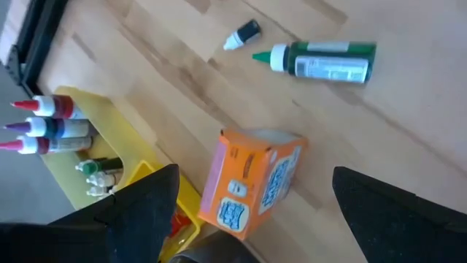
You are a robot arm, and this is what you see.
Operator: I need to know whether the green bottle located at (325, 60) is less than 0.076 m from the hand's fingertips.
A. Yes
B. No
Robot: B.
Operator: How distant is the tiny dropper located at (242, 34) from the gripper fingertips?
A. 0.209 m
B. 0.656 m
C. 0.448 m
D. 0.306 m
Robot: A.
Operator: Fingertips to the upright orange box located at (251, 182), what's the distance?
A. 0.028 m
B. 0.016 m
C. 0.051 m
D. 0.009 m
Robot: C.
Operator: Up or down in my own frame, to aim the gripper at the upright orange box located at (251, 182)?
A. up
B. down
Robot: B.
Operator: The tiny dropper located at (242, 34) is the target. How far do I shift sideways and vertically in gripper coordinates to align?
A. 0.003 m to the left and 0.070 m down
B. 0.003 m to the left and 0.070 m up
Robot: B.
